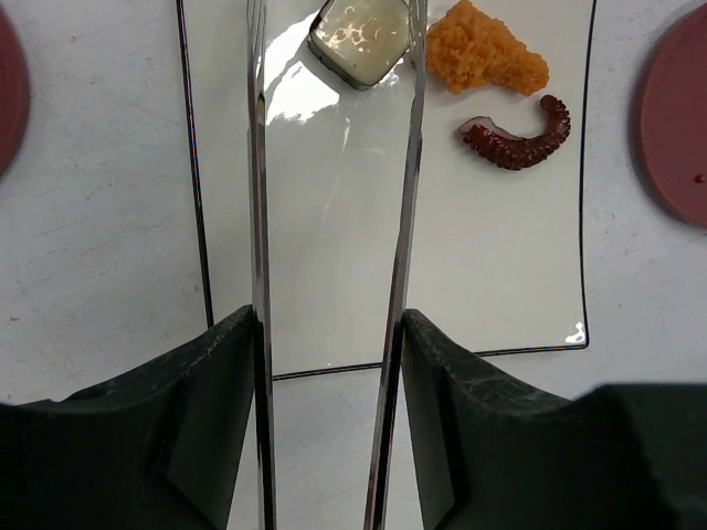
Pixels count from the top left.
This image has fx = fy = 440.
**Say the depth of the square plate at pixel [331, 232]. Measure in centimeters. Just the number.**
23.5

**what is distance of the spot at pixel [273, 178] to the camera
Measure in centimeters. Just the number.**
22.6

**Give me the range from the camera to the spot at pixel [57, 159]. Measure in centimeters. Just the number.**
21.9

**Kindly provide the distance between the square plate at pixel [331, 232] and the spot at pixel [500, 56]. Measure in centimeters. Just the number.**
12.0

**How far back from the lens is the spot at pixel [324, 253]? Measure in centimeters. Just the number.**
23.5

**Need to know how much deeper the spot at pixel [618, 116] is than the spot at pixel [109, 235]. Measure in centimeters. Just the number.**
3.6

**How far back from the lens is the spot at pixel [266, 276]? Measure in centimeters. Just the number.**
23.0

